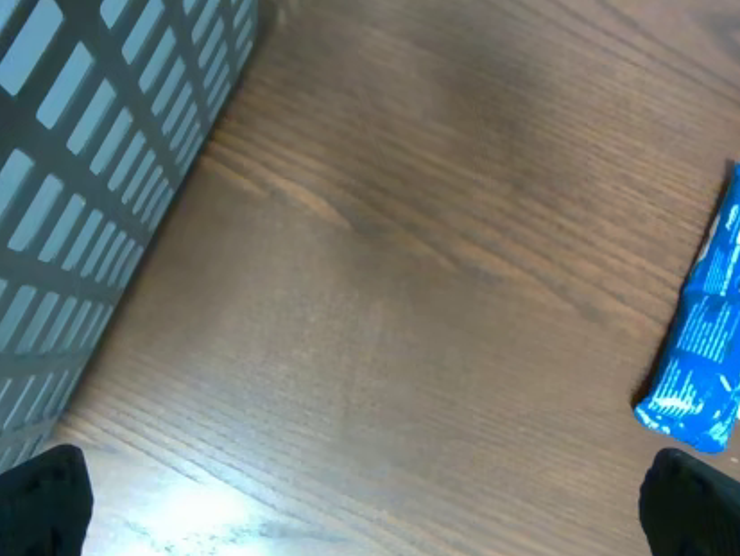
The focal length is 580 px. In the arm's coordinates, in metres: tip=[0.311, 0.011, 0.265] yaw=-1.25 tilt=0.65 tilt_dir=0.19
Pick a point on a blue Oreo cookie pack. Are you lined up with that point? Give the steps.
Blue Oreo cookie pack: pixel (735, 284)
Going straight down, the gripper lands at: (314, 410)
Gap right in the picture ~ 0.268 m
Gap up in the picture ~ 0.081 m
Picture right, in the arm's axes = (cos(yaw), sin(yaw)) = (cos(-1.25), sin(-1.25)) = (0.315, -0.949)
Picture up, in the arm's axes = (-sin(yaw), cos(yaw)) = (0.949, 0.315)
Move = gap right * picture right + gap up * picture up = 0.268 * (0.315, -0.949) + 0.081 * (0.949, 0.315) = (0.161, -0.229) m
Target = tip + move = (0.311, 0.011) + (0.161, -0.229) = (0.472, -0.218) m
Length of the move = sqrt(0.161**2 + (-0.229)**2) = 0.280 m
Lined up (within 0.02 m)? 0.280 >= 0.02, so no
